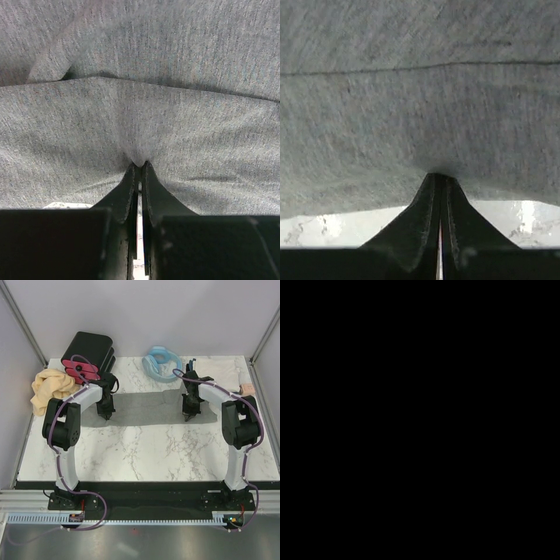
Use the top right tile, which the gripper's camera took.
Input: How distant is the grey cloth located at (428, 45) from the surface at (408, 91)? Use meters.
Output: About 0.017 m.
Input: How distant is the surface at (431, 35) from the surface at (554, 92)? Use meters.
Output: About 0.042 m.
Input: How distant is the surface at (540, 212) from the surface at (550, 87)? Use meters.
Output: About 0.079 m.
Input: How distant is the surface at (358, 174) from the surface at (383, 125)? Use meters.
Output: About 0.029 m.
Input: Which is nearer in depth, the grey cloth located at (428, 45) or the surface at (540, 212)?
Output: The grey cloth located at (428, 45).
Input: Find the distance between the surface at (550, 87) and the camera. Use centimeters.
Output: About 11.0 cm.
